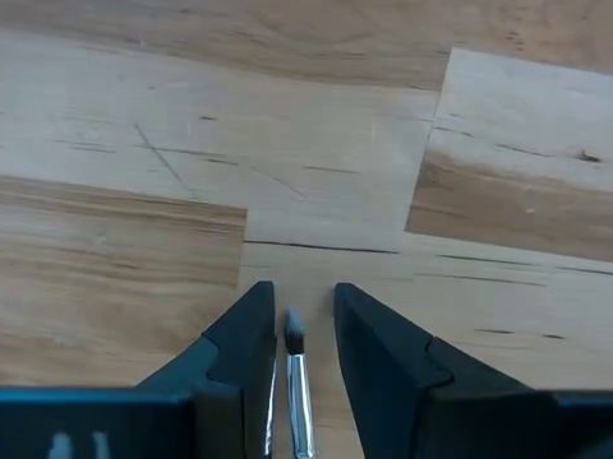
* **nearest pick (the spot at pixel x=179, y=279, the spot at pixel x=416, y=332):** The spot at pixel x=416, y=332.
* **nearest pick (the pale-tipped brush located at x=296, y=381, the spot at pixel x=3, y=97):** The spot at pixel x=3, y=97.
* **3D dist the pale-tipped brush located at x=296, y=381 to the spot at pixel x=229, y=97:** 3.0 inches.
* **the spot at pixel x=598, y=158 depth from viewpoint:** 4.1 inches.
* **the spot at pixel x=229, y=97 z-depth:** 3.7 inches.
